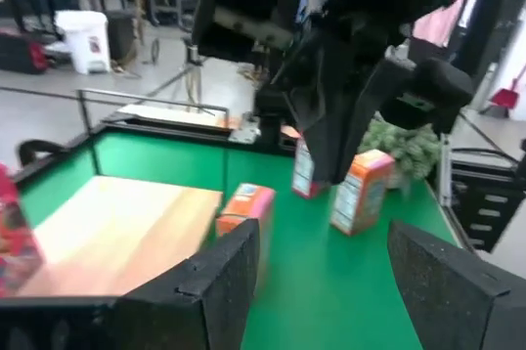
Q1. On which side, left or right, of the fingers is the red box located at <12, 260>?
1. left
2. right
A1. 1

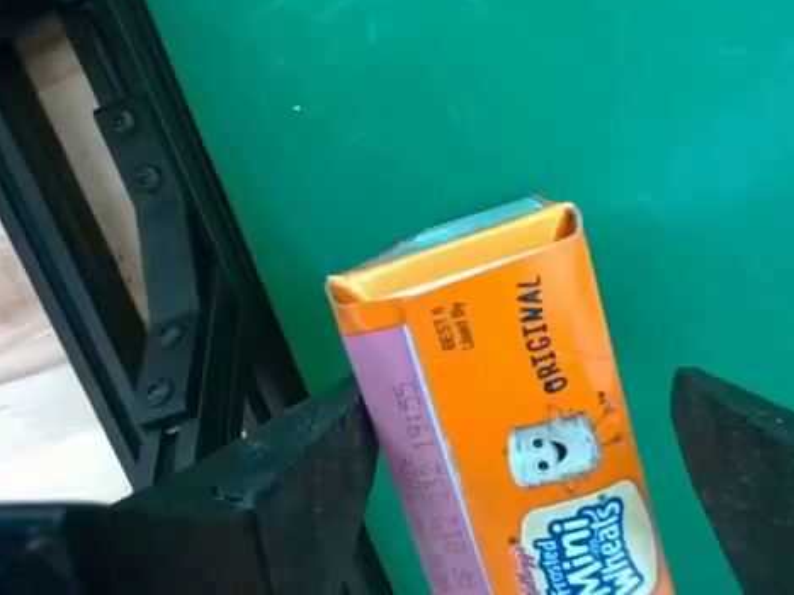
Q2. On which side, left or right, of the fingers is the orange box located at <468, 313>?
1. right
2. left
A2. 2

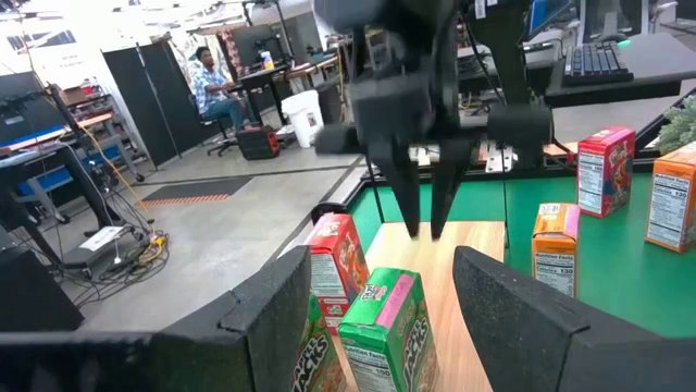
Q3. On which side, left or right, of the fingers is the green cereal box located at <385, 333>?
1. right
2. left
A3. 1

